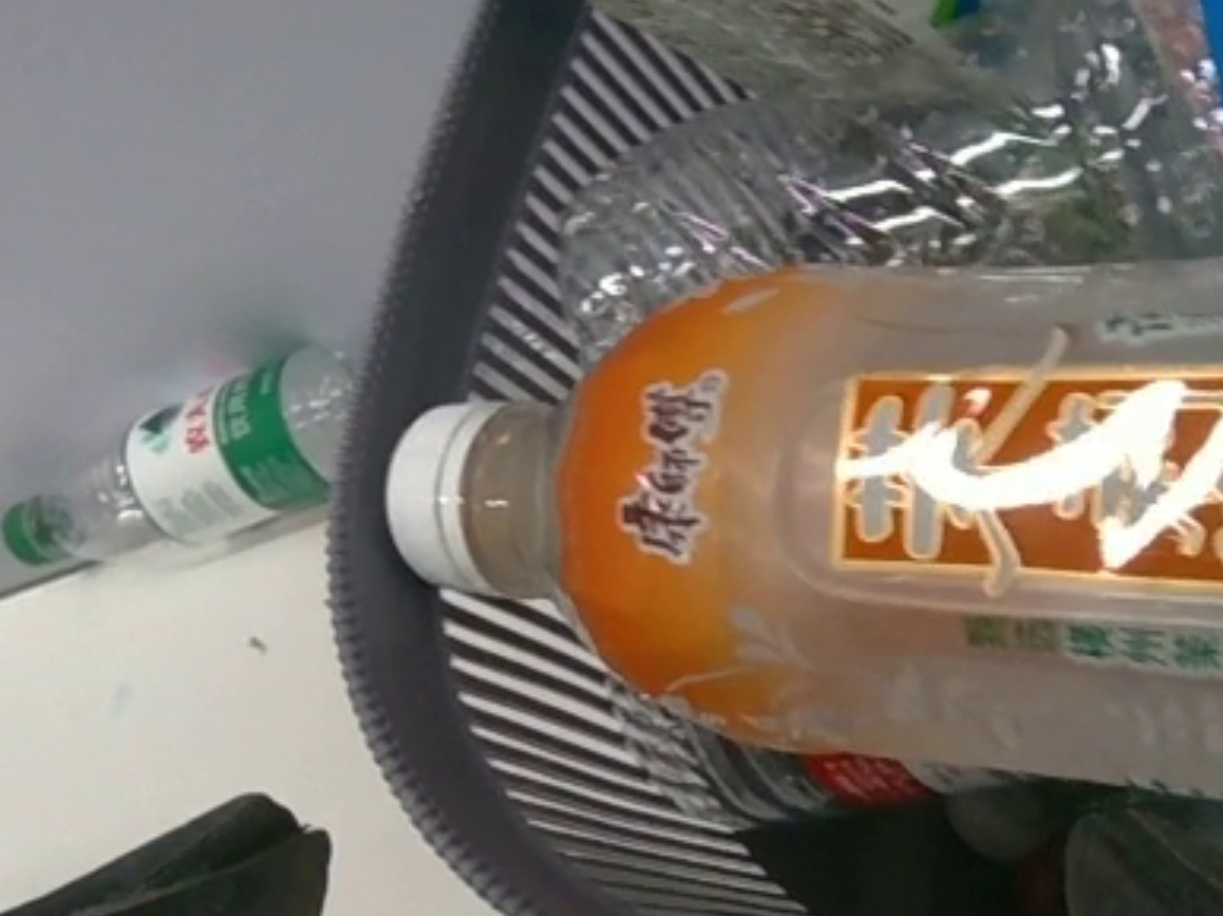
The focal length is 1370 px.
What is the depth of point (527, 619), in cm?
22.1
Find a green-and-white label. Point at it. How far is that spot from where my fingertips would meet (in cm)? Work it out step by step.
Where the fingertips would meet: at (691, 819), depth ≈ 14.9 cm
Green-and-white label: at (217, 464), depth ≈ 58.7 cm
Forward = object depth - fingertip depth = 58.7 - 14.9 = 43.8 cm
Right of the fingertips ≈ -21.2 cm
Down from the fingertips ≈ -9.8 cm
Straight-line distance = √(forward² + right² + down²) = √(43.8² + (-21.2)² + (-9.8)²) = 49.6 cm
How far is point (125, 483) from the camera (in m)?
0.62
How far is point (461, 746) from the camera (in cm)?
20.4
